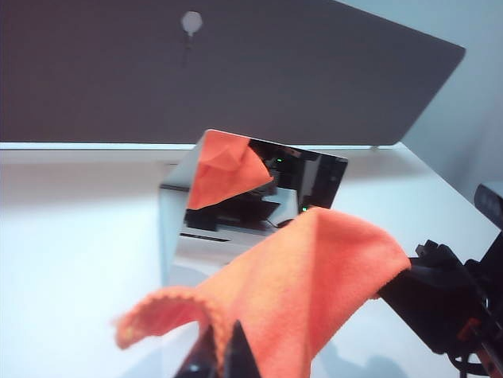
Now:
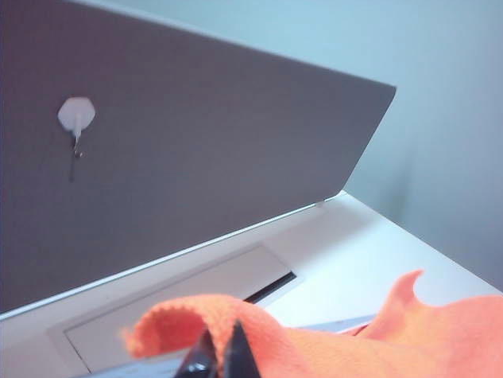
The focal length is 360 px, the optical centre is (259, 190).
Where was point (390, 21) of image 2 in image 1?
out of view
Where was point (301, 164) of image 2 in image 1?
[354, 101]
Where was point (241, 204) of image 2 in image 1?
[296, 122]
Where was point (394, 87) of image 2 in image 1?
[463, 49]
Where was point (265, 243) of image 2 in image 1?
hidden
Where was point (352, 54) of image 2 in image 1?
[447, 19]
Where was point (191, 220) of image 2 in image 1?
[255, 120]
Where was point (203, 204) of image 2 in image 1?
[265, 110]
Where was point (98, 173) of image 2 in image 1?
[198, 64]
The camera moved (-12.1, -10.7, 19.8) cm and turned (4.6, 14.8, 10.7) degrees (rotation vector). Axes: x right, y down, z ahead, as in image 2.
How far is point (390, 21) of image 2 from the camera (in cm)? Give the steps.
In image 1: out of view, so can't triangulate
Depth: about 114.6 cm
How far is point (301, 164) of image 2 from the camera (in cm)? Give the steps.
In image 1: (354, 101)
Lens distortion: small
Without the rotation = (354, 101) rotated by (-4.6, -14.8, -10.7) degrees = (244, 126)
Parallax in x = 244 - 301 = -57 px
Pixels from centre = 244 - 259 = -15 px
Depth = (focal length * move right - pixels from centre * move ahead) / parallax = (360 * (-12.1) - (-15) * 19.8) / (-57) = (-4356 - (-297)) / (-57) = -4059 / (-57) = 71.2 cm
